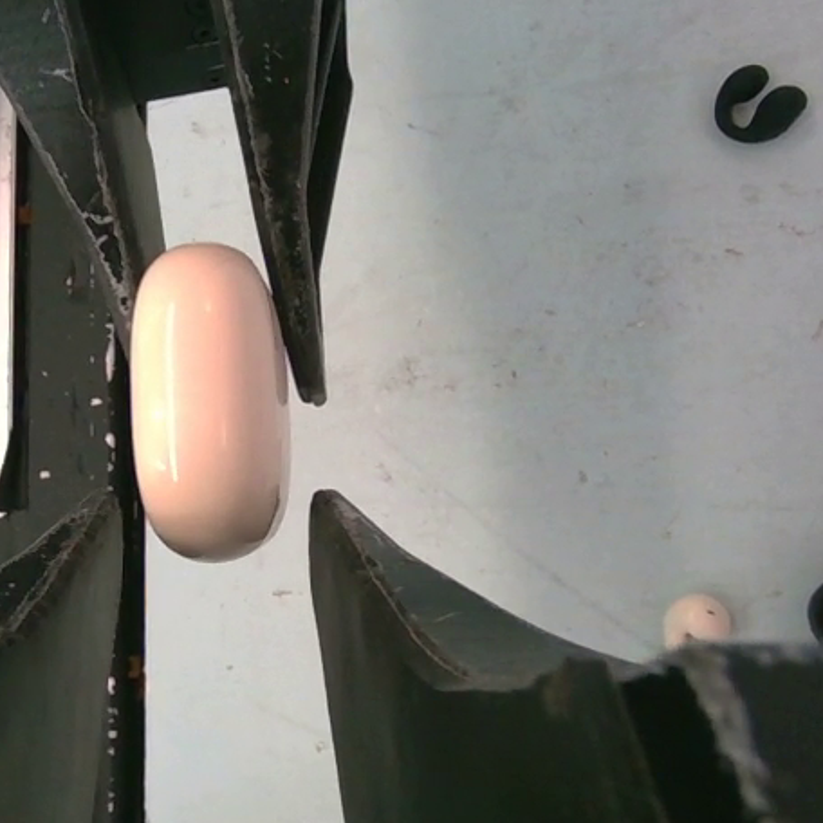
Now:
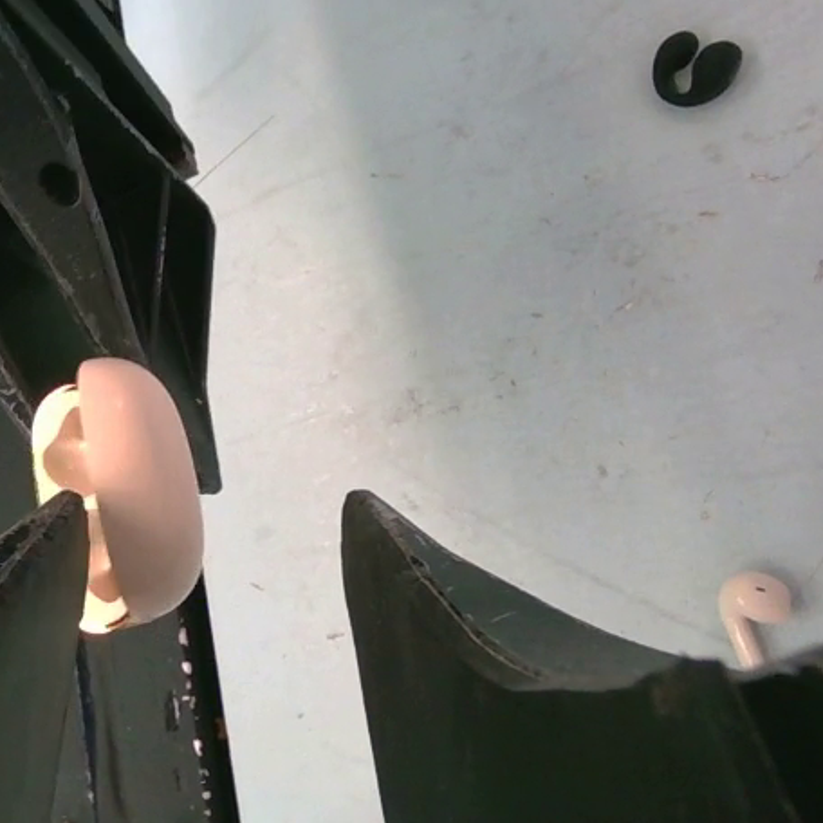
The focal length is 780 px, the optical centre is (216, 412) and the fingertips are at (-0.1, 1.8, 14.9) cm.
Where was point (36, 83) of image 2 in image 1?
out of view
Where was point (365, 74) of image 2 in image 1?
[422, 14]
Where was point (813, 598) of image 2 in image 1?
[745, 624]
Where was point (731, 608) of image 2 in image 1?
[678, 624]
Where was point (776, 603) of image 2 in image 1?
[720, 626]
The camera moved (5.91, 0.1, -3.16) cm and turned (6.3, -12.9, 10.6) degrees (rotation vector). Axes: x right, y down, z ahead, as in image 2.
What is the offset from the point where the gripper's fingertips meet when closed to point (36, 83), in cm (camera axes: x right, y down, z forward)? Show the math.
Same point in image 1: out of view, so can't triangulate
Depth ≈ 14.3 cm
Right of the camera = (x - centre x) · depth / focal length = (36 - 216) · 14.3 / 780 = -3.3 cm
Down from the camera = (y - centre y) · depth / focal length = (83 - 412) · 14.3 / 780 = -6.0 cm
Offset = (right, down, depth) - fingertips = (-3.3, -6.0, 14.3) - (-0.1, 1.8, 14.9) = (-3.2, -7.8, -0.6) cm
Between the fingers? no
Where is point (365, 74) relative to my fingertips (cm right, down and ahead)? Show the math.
Same point in image 1: (422, 14)
Lens distortion: small
With the camera's turn undone = (422, 14) rotated by (-6.3, 12.9, -10.6) degrees = (533, 44)
Parallax in x = 533 - 365 = 168 px
Pixels from centre = 533 - 216 = 317 px
Depth = (focal length · move right - pixels from centre · move ahead) / parallax = (780 · 5.91 - 317 · (-3.16)) / 168 = (4609.8 - (-1001.72)) / 168 = 5611.52 / 168 = 33.4 cm
Right of the camera = (x - centre x) · depth / focal length = (365 - 216) · 33.4 / 780 = 6.4 cm
Down from the camera = (y - centre y) · depth / focal length = (74 - 412) · 33.4 / 780 = -14.5 cm
Offset = (right, down, depth) - fingertips = (6.4, -14.5, 33.4) - (-0.1, 1.8, 14.9) = (6.5, -16.3, 18.5) cm
Between the fingers? no
